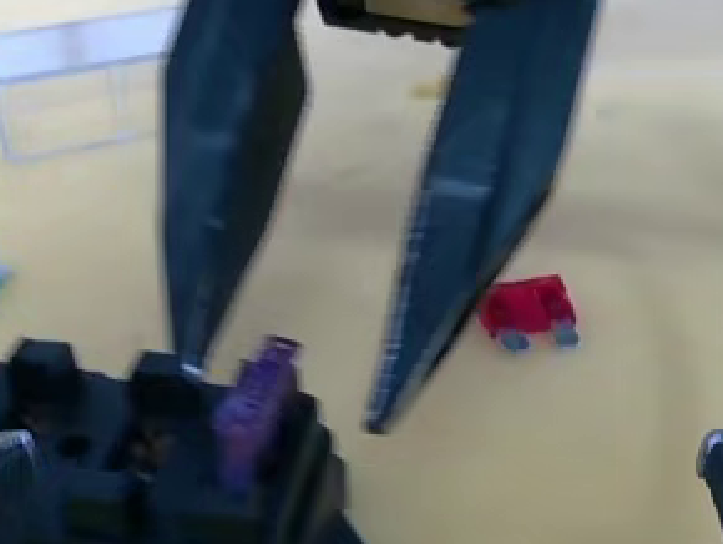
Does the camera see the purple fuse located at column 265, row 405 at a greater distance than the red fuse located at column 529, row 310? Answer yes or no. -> No.
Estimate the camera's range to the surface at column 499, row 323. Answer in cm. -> Approximately 20.6 cm.
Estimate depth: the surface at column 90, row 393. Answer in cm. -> Approximately 14.1 cm.
